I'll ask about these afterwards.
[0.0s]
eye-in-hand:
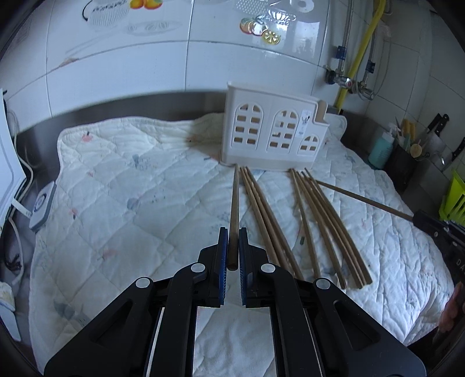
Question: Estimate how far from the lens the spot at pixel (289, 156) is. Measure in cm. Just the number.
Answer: 31.5

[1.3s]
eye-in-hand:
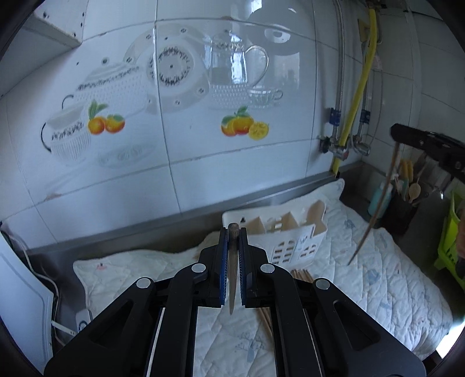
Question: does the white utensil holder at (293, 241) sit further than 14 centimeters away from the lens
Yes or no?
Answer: yes

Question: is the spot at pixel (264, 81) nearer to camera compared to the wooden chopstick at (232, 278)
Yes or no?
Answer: no

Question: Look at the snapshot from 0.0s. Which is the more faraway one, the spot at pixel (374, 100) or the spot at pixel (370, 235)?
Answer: spot at pixel (374, 100)

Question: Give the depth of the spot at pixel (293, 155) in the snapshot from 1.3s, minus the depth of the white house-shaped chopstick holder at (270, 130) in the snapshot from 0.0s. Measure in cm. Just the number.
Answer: 12.4

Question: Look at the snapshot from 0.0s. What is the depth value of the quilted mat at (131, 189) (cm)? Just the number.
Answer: 24.4

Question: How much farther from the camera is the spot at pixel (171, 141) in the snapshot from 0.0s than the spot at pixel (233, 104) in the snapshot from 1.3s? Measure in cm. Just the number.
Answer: 5.3

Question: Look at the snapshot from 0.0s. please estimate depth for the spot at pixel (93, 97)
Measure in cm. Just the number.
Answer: 24.5

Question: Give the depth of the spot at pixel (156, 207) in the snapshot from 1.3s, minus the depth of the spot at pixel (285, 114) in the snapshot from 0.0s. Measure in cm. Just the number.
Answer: 6.4

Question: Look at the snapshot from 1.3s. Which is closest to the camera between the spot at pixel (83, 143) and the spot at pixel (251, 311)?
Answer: spot at pixel (83, 143)

